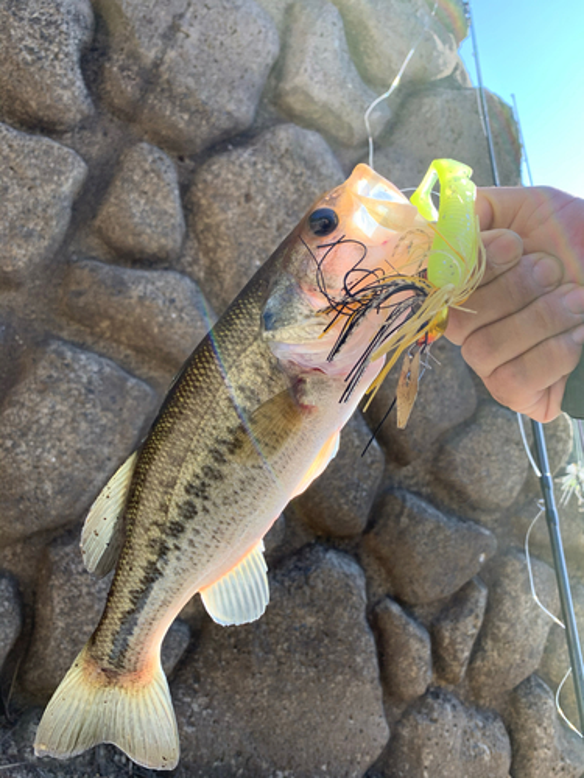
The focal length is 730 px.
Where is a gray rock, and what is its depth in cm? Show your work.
Location: (254, 204)
Edge pixels: (197, 280), (309, 131)
Apparent size = √((309 - 197)² + (280 - 131)²) = 186 px
Real size ≈ 12.0 cm
Depth = focal length · real size / apparent size = 730 · 12.0 / 186 = 47.1 cm
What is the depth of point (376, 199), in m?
0.258
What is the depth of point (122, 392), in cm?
42.3
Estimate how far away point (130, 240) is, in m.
0.439
